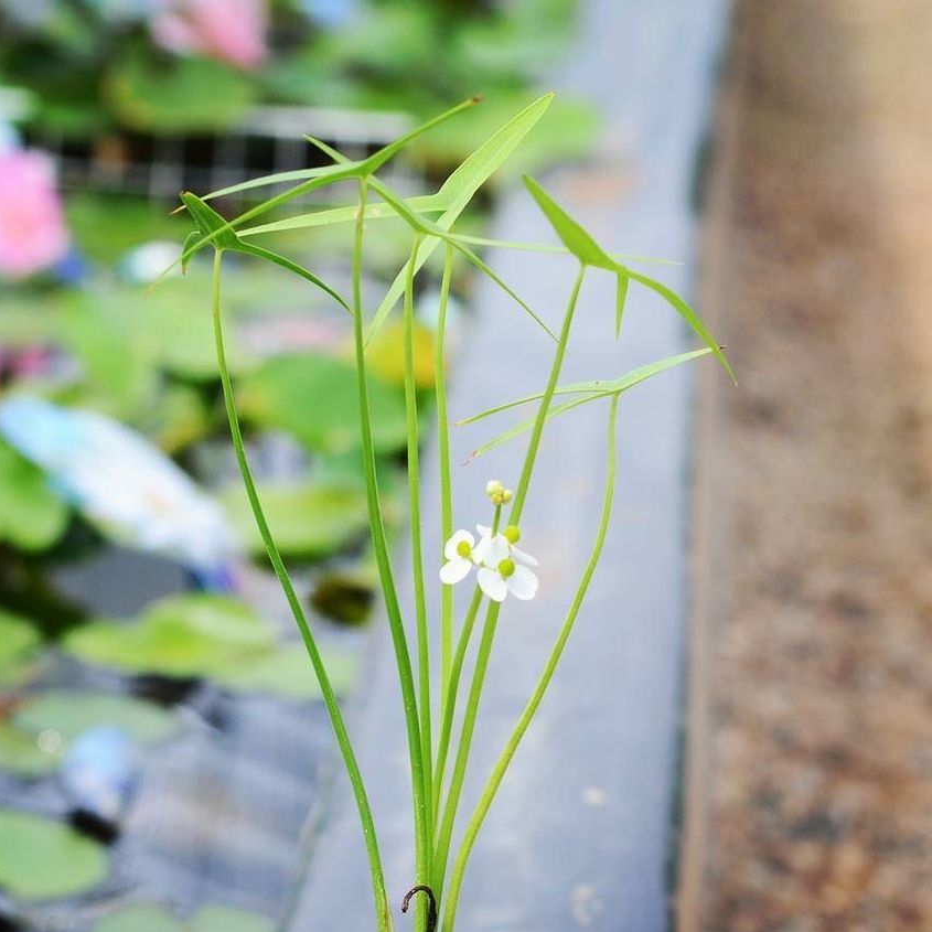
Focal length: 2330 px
Prompt: Tell me how wide the narrow pointed leaf tip near column 606, row 263 is. (Unit: cm)
Response: about 1.1 cm

Prompt: What's the depth to the long green stem near column 392, row 613, in cm?
Response: about 48.6 cm

